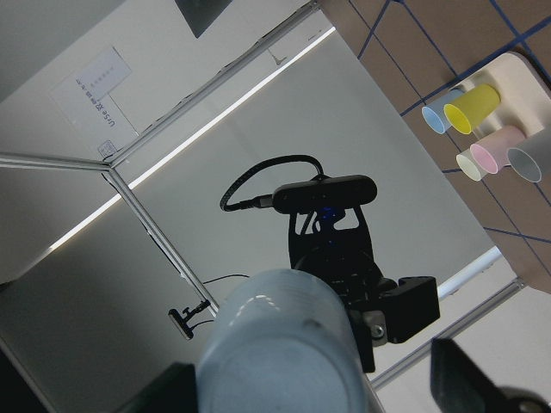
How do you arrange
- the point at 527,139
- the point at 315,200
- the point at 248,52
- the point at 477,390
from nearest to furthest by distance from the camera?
the point at 477,390 < the point at 315,200 < the point at 527,139 < the point at 248,52

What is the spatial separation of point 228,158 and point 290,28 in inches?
49.22

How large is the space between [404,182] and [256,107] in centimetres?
102.6

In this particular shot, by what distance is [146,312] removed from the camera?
99.24 inches

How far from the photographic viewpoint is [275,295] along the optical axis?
170mm

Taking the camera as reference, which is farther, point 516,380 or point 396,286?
point 516,380

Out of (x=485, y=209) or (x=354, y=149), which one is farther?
(x=354, y=149)

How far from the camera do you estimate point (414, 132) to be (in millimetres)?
1324

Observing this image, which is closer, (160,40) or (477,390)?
(477,390)

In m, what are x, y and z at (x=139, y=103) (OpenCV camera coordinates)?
(-0.878, -0.655, 2.544)

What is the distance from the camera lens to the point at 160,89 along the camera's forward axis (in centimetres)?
253.4

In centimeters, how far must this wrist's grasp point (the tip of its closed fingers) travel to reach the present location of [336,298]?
4.7

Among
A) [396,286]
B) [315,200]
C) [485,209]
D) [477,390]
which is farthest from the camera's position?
[485,209]

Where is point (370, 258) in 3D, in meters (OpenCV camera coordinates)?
(0.074, 0.041, 0.317)

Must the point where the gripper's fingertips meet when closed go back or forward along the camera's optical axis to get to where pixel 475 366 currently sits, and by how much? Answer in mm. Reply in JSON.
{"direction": "back", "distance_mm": 36}

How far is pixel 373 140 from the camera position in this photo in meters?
2.472

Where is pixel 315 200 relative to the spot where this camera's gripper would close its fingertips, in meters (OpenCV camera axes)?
(0.021, -0.063, 0.184)

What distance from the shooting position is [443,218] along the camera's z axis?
8.166 ft

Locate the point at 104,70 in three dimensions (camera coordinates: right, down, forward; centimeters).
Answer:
(-109.6, -86.2, 253.9)

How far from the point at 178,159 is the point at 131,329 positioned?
1114mm

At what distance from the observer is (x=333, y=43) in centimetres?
243.4

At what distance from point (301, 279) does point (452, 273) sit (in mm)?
2586

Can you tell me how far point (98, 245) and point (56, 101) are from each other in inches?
37.96

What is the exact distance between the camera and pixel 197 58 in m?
2.513

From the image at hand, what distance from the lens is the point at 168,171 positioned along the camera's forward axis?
2.525 m

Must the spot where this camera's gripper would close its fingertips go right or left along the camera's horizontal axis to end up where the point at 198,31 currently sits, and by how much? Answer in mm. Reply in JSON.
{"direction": "left", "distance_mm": 269}

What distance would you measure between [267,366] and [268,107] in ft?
7.985
